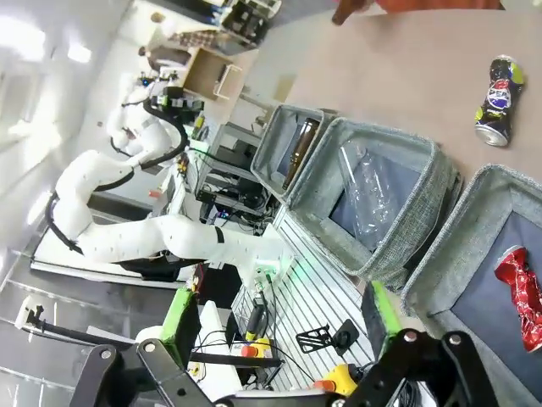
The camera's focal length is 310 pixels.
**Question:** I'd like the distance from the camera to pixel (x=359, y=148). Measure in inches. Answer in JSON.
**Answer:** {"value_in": 24.2}

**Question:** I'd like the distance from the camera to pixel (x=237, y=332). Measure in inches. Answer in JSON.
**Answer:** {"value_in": 42.2}

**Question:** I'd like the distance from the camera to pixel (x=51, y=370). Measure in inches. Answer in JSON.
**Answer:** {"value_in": 91.0}

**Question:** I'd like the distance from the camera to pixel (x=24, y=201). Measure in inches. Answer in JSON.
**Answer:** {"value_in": 119.1}

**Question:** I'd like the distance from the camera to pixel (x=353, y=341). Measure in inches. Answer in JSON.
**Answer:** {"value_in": 26.2}

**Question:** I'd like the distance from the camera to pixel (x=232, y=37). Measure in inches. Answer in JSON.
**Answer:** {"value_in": 172.9}

